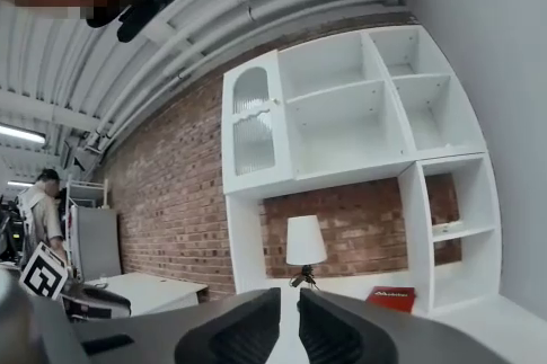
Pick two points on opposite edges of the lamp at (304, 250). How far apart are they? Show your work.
Physical span ~ 14.2 cm
Edge pixels: (287, 252), (325, 249)
Span in the image = sqrt((325 - 287)**2 + (252 - 249)**2) = 38 px
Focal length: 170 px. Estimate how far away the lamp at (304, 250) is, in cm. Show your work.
Distance = focal length * physical span / span in the image = 170 * 14.2 / 38 = 63.5 cm
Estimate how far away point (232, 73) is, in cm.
71.2
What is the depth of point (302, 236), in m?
0.612
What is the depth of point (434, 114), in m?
0.619
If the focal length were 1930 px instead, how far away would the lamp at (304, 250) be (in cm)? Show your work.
Distance = focal length * physical span / span in the image = 1930 * 14.2 / 38 = 721.2 cm
